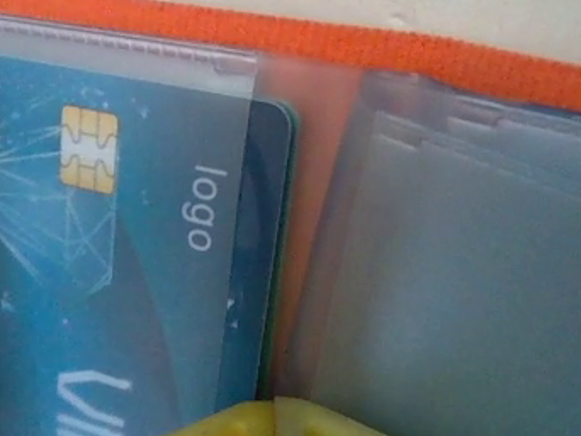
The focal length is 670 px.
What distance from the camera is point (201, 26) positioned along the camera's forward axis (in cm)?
9.0

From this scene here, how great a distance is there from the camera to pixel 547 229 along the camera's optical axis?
0.247 ft

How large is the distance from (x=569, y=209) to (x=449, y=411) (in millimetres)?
30

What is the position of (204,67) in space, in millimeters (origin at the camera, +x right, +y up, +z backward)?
(-11, 18, -81)

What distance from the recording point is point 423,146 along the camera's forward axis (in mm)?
79

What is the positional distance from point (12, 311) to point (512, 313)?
0.234 feet

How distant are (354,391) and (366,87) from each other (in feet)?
0.134

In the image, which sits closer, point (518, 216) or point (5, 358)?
point (518, 216)

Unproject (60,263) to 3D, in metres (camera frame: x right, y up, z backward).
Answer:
(-0.033, -0.007, -0.095)

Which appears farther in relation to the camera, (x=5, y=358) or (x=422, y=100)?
(x=5, y=358)

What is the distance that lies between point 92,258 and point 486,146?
2.15 inches

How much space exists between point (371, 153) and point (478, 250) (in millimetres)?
17

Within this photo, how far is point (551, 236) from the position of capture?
0.075 metres

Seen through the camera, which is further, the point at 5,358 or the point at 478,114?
the point at 5,358

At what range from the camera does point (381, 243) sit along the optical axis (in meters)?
0.084

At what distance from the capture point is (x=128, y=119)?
0.280ft

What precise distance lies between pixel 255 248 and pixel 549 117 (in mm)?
38

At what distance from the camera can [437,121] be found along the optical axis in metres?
0.077

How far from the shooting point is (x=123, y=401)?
0.098m

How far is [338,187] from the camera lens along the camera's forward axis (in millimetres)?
85

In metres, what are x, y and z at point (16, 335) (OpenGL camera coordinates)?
(-0.042, -0.018, -0.101)
